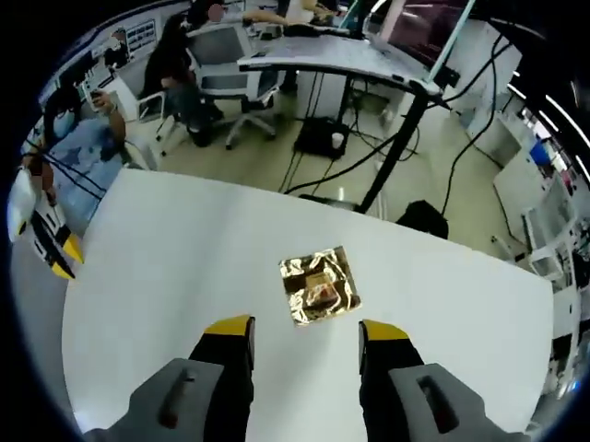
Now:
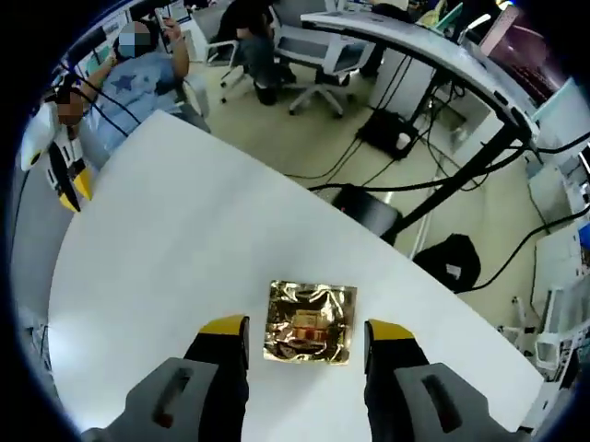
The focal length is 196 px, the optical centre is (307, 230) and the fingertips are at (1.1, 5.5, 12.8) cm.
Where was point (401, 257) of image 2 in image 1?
[375, 220]
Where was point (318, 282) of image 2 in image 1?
[312, 252]
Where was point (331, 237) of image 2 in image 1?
[310, 220]
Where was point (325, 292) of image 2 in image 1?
[321, 257]
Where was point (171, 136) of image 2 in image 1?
[143, 186]
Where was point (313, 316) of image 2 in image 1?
[320, 277]
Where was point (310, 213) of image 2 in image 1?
[286, 209]
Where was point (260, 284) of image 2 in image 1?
[270, 270]
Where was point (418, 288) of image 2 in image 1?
[402, 241]
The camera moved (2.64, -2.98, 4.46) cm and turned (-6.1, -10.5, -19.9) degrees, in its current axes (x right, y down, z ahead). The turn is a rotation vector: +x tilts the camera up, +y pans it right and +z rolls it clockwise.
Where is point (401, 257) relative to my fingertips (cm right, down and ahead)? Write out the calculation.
Match in image 1: (375, 220)
Lens distortion: too large to triangulate
Estimated depth: about 15.0 cm
Right of the camera: about 7.9 cm
Down from the camera: about 2.3 cm
Offset = (right, down, depth) - fingertips = (7.9, 2.3, 15.0) - (1.1, 5.5, 12.8) = (6.8, -3.2, 2.2) cm
Is that point where the fingertips would close? no
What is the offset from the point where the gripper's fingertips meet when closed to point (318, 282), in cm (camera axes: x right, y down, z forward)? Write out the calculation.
Match in image 1: (312, 252)
Lens distortion: small
Without the rotation = (312, 252) rotated by (6.1, 10.5, 19.9) degrees = (343, 238)
Shift in y = 238 - 282 = -44 px
Pixels from centre = 238 - 230 = 8 px
Depth = (focal length * move down - pixels from centre * move ahead) / shift = (196 * (-2.98) - 8 * 4.46) / (-44) = (-584.08 - 35.68) / (-44) = -619.76 / (-44) = 14.1 cm
Right of the camera = (x - centre x) * depth / focal length = (318 - 307) * 14.1 / 196 = 0.8 cm
Down from the camera = (y - centre y) * depth / focal length = (282 - 230) * 14.1 / 196 = 3.7 cm
Offset = (right, down, depth) - fingertips = (0.8, 3.7, 14.1) - (1.1, 5.5, 12.8) = (-0.3, -1.8, 1.3) cm
Is that point where the fingertips would close? maybe
